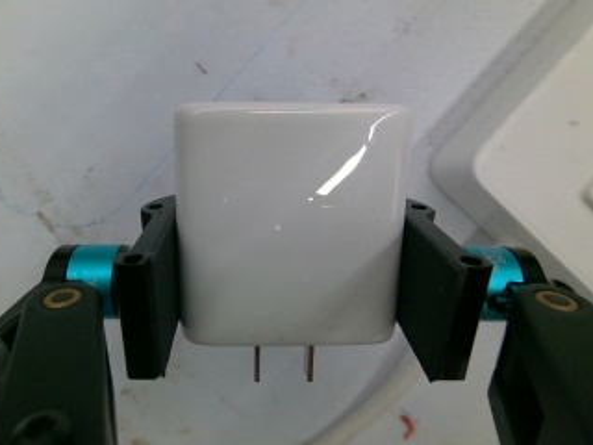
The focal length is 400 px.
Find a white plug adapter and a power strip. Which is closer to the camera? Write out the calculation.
White plug adapter: pixel (291, 167), depth ≈ 8.4 cm
Power strip: pixel (536, 165), depth ≈ 13.3 cm
Compare the depths: 8.4 < 13.3
Answer: white plug adapter
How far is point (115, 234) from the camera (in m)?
0.160
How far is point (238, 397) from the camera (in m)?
0.166
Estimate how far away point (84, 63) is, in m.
0.155
